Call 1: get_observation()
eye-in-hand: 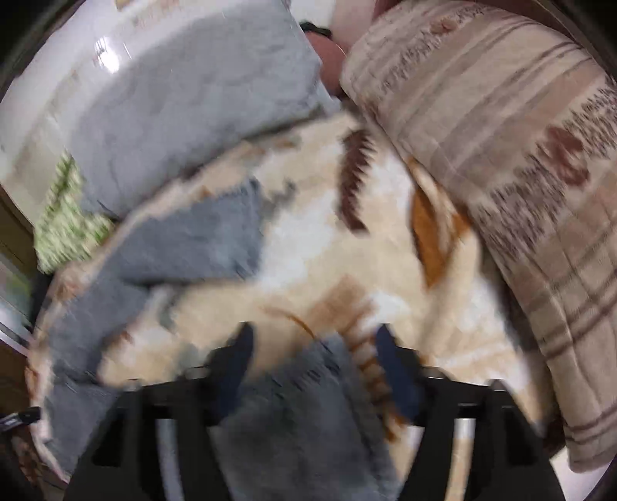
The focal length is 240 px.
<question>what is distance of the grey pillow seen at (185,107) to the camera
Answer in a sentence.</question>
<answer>From the lens, the grey pillow seen at (185,107) is about 34.7cm away.</answer>
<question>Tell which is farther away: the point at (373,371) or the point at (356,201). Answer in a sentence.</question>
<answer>Of the point at (373,371) and the point at (356,201), the camera is farther from the point at (356,201).</answer>
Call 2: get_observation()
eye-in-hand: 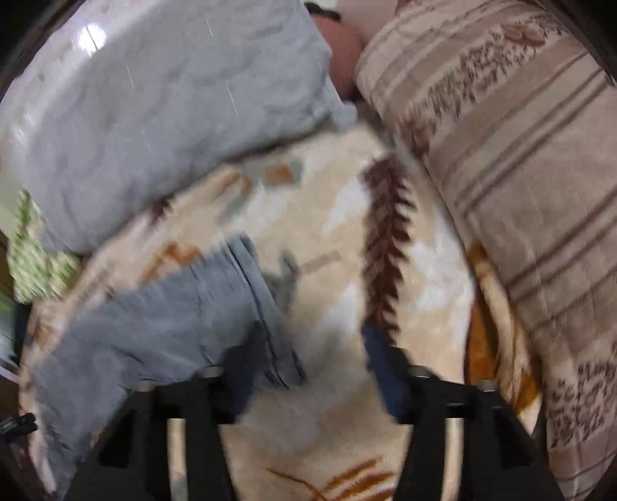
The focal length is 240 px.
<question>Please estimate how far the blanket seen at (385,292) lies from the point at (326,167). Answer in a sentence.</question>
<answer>The blanket seen at (385,292) and the point at (326,167) are 16.3cm apart.</answer>
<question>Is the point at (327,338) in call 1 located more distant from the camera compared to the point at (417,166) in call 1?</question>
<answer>No.</answer>
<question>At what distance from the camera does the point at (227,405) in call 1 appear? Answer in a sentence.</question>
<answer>The point at (227,405) in call 1 has a depth from the camera of 7.3cm.</answer>
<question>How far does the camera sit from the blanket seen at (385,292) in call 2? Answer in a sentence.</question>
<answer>The distance from the camera to the blanket seen at (385,292) in call 2 is 16.8cm.</answer>
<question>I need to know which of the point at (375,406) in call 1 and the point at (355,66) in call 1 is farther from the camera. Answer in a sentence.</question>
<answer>Between the point at (375,406) in call 1 and the point at (355,66) in call 1, the more distant from the lens is the point at (355,66) in call 1.</answer>
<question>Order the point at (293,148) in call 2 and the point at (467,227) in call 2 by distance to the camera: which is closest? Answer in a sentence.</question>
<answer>Of the point at (293,148) in call 2 and the point at (467,227) in call 2, the camera is closer to the point at (467,227) in call 2.</answer>
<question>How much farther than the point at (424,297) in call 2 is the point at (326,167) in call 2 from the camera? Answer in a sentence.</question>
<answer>With the point at (424,297) in call 2 set to zero depth, the point at (326,167) in call 2 sits at 9.9cm.</answer>
